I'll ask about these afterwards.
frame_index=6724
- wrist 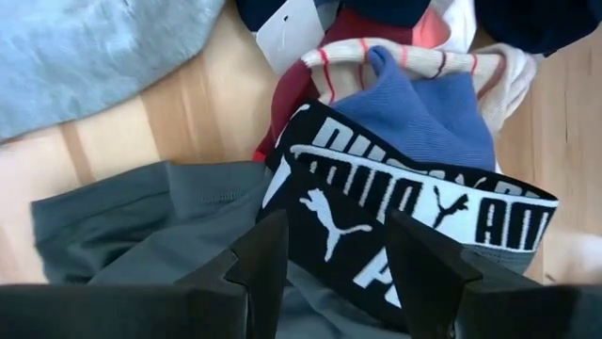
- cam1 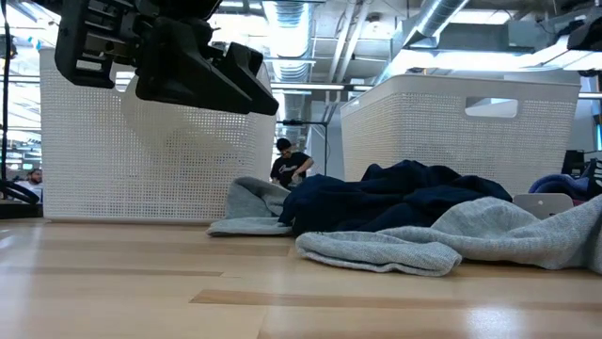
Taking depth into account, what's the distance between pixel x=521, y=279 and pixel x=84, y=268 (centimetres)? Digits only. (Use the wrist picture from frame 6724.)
19.4

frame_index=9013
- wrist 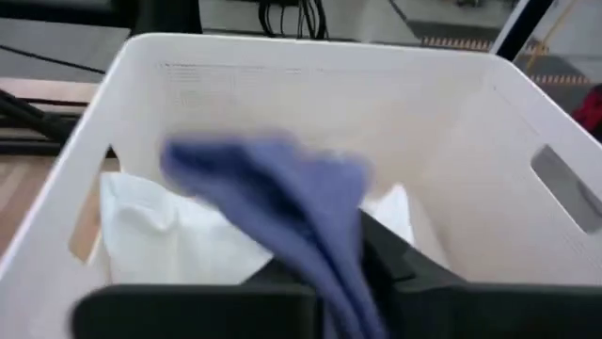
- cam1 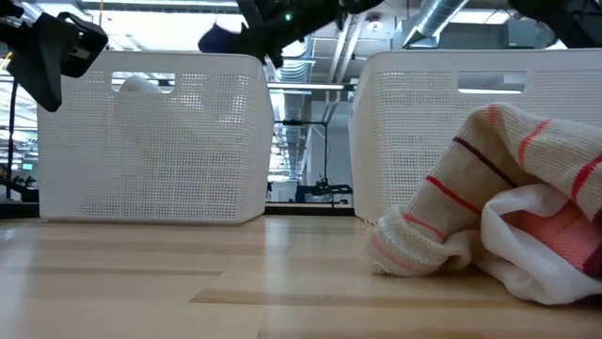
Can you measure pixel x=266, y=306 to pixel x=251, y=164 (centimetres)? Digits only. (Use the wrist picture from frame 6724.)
8.2

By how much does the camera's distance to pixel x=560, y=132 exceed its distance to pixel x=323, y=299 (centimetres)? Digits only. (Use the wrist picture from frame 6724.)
9.5

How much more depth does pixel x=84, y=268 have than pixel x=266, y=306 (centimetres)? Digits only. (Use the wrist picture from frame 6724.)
8.6

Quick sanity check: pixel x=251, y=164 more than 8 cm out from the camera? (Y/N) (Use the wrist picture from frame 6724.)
Y.

